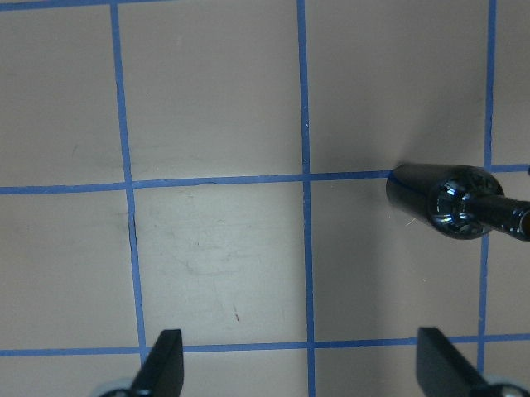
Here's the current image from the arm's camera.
Tell the distance of the fingers tips to the wine bottle. [inches] Just the number.
10.0
